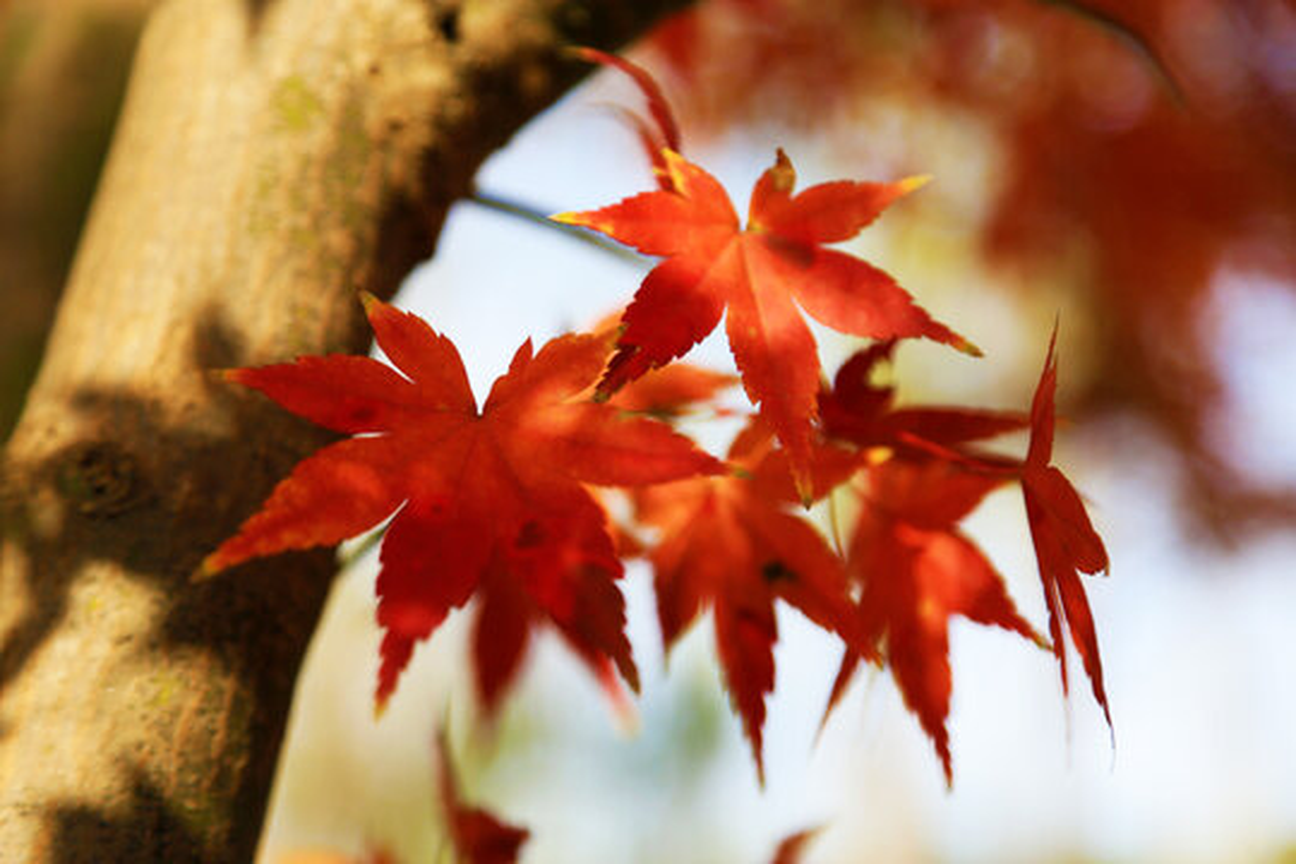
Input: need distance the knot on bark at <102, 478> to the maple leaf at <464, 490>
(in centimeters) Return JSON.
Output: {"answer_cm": 5.7}
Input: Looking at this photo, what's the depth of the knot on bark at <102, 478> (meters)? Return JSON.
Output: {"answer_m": 0.202}
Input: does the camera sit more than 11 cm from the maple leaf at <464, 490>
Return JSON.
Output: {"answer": true}
